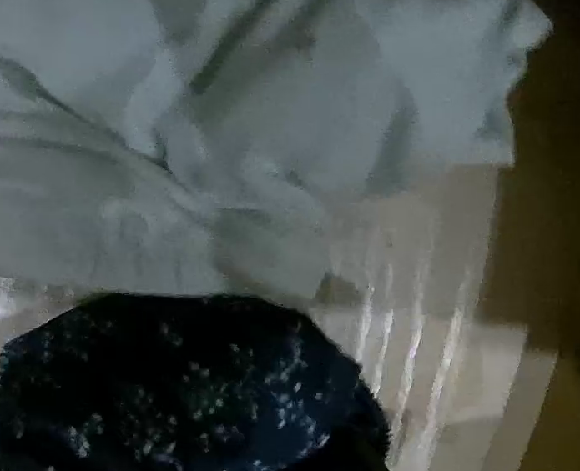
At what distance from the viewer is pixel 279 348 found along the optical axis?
9.6cm

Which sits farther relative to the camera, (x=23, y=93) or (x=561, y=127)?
(x=561, y=127)

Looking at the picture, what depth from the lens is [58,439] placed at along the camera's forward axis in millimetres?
80

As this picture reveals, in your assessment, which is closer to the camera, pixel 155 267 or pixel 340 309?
pixel 155 267

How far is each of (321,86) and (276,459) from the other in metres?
0.070

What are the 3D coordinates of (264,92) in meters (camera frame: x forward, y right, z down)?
(0.069, -0.003, -0.020)

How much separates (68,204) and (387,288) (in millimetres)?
77

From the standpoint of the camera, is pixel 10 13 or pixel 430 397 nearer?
pixel 10 13

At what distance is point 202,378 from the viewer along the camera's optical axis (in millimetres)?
91

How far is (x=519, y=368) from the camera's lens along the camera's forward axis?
0.137 m

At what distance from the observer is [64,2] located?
0.201ft

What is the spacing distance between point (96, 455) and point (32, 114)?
60mm

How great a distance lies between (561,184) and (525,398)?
6.1 cm

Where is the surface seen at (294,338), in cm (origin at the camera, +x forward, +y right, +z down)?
(9.8, 0.1, 1.9)

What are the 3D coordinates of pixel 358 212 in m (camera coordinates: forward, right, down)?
(0.118, 0.016, -0.005)

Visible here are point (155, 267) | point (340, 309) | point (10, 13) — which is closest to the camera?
point (10, 13)

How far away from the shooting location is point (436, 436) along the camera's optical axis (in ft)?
0.443

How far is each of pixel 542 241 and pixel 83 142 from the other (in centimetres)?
11.8

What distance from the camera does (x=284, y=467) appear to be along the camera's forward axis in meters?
0.099

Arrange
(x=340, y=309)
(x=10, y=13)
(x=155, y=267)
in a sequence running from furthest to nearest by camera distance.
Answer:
(x=340, y=309) → (x=155, y=267) → (x=10, y=13)

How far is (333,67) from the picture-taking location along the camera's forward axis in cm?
6.9

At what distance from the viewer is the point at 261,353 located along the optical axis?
0.312ft

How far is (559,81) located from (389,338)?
8.6cm
